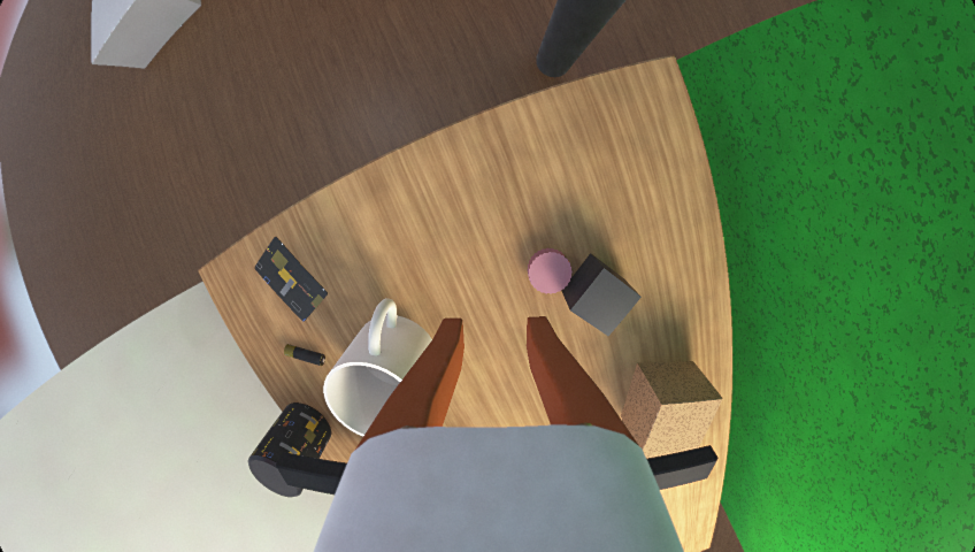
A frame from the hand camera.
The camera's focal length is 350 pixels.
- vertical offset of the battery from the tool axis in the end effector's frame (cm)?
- 13.0 cm down in the wrist view.
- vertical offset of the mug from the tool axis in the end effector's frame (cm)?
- 15.5 cm down in the wrist view.
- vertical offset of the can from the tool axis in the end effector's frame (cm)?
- 21.6 cm down in the wrist view.
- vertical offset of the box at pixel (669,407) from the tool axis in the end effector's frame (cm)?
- 14.1 cm down in the wrist view.
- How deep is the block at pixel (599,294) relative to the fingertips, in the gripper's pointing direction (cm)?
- Looks like 12.8 cm.
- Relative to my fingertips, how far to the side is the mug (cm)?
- 13.3 cm to the left or so.
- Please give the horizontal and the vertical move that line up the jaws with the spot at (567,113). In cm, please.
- Go 6.4 cm to the right and 11.2 cm up.
